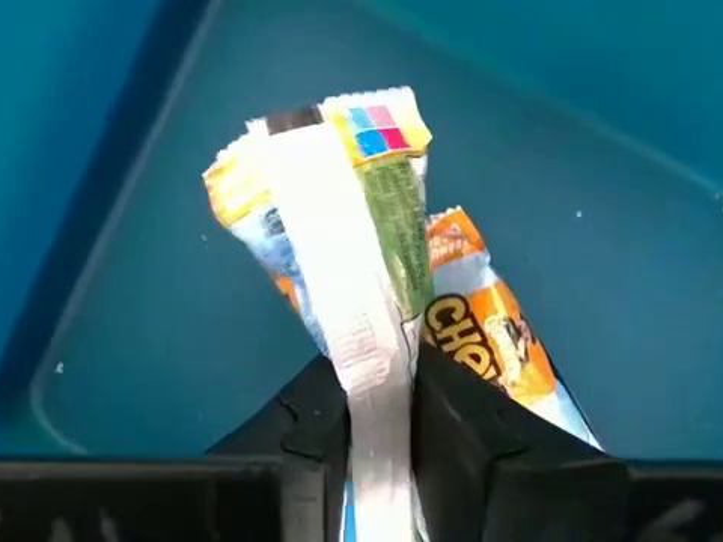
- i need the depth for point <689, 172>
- 137 millimeters
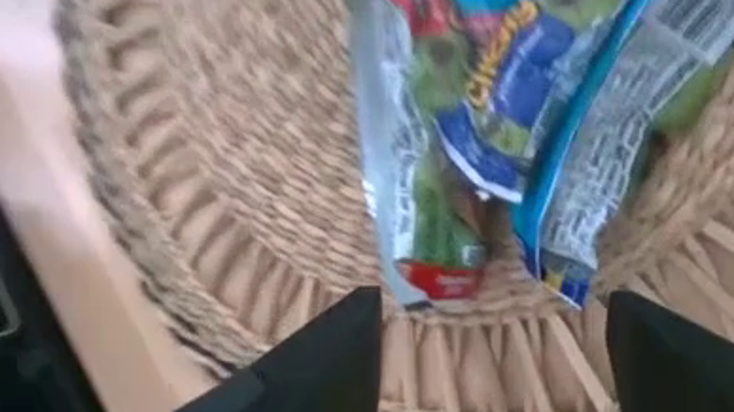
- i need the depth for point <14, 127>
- 342 millimeters
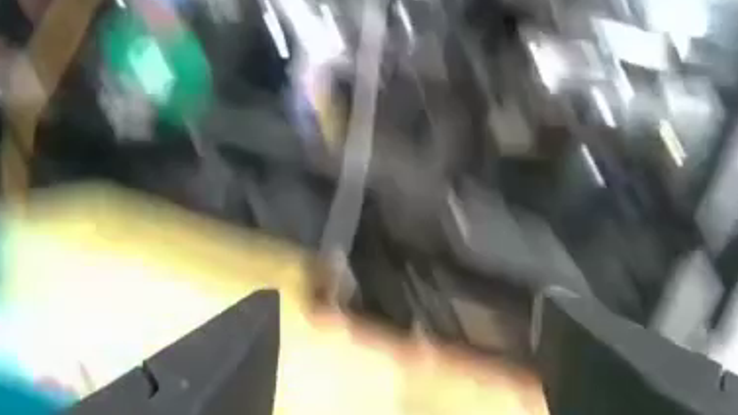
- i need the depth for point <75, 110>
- 2029 millimeters
